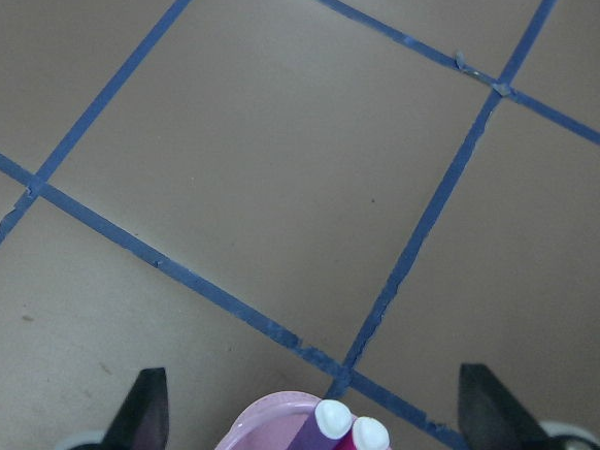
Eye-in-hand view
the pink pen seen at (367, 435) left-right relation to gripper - Right.
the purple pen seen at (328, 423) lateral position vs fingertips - Right by 0.010 meters.
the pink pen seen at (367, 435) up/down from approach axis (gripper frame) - Down by 0.041 meters.
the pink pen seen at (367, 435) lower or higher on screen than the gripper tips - Lower.
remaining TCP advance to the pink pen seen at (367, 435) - 0.032 meters.
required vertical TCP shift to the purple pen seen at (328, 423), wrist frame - Down by 0.036 meters.
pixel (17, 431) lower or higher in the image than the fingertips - Lower.
